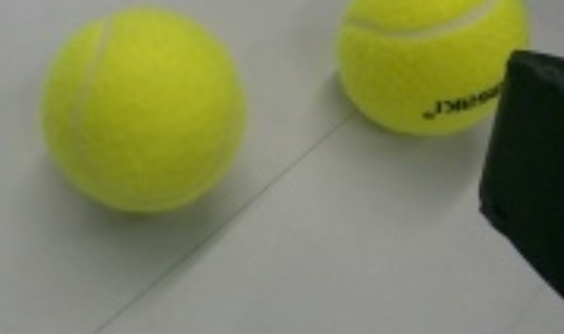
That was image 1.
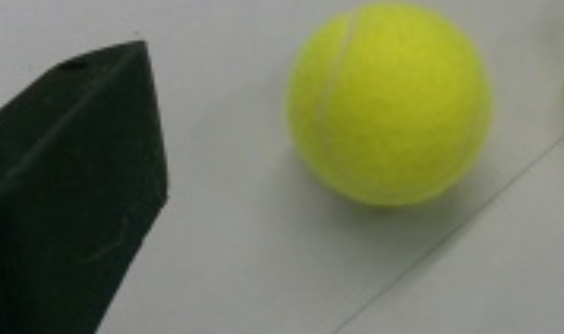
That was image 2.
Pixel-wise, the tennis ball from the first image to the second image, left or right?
right

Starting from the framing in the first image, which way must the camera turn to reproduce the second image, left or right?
left

